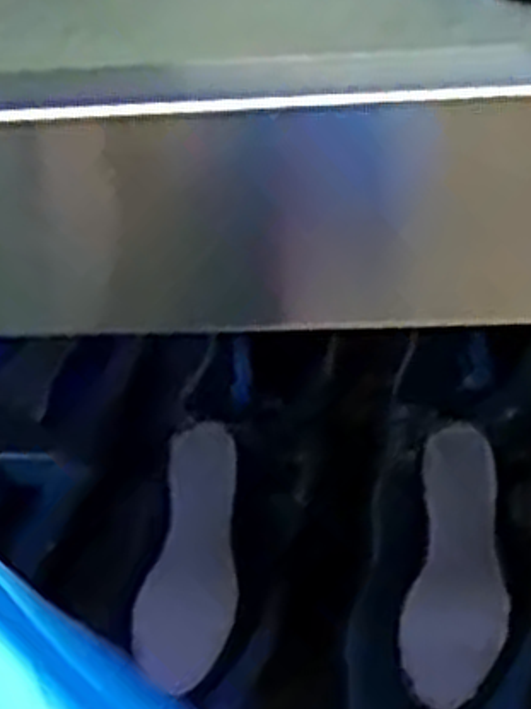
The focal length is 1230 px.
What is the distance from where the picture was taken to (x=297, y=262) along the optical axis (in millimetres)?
905

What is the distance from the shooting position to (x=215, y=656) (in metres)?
0.881

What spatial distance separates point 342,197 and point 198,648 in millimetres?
334

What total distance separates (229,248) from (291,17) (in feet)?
0.994

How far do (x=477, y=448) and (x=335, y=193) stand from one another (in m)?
0.212

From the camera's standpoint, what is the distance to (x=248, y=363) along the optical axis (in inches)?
43.38

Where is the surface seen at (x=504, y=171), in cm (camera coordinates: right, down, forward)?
(16.7, -12.6, 87.5)

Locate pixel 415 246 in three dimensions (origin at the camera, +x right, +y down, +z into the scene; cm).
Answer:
(11.0, -7.7, 91.0)

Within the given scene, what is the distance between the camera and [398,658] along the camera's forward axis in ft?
2.730

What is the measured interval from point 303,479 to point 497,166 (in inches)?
12.18

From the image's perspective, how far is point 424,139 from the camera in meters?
0.854

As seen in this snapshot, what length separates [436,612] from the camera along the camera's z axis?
2.765ft

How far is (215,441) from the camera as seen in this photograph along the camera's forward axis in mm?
975

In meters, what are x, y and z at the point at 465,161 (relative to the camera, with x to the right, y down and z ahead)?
(0.139, -0.132, 0.871)

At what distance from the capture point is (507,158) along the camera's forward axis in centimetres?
87.1

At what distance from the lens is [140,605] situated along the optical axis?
88.9cm

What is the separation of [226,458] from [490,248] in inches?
10.14
